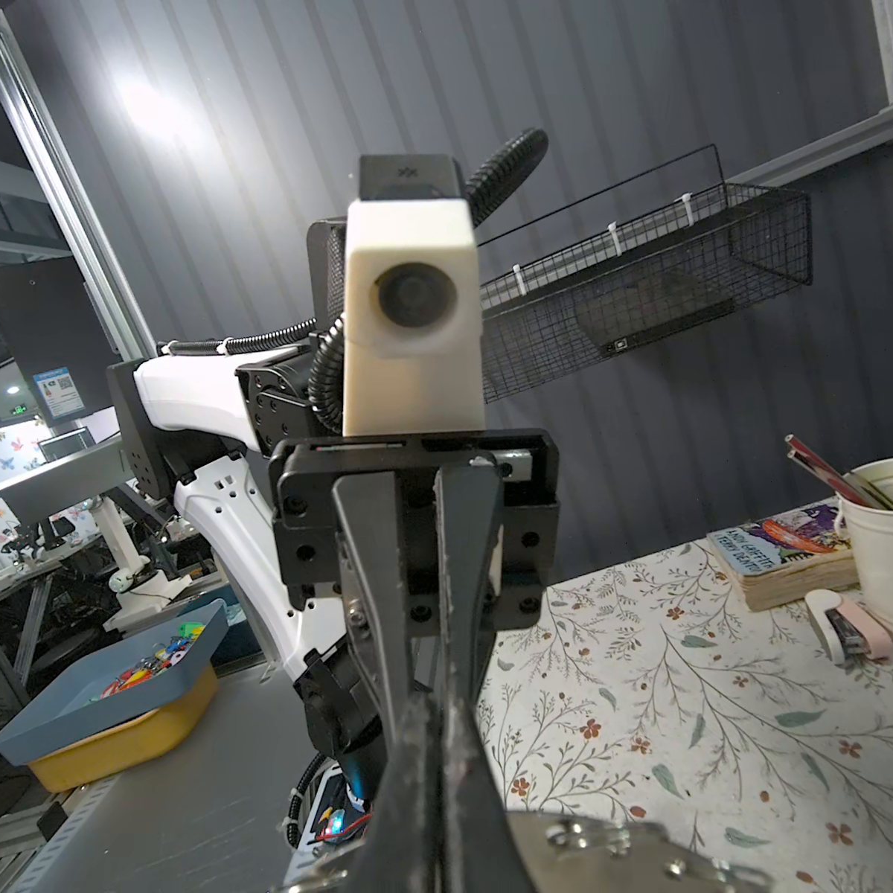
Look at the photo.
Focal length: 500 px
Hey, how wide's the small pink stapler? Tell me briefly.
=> To grasp the small pink stapler, the gripper must open about 1.8 in.
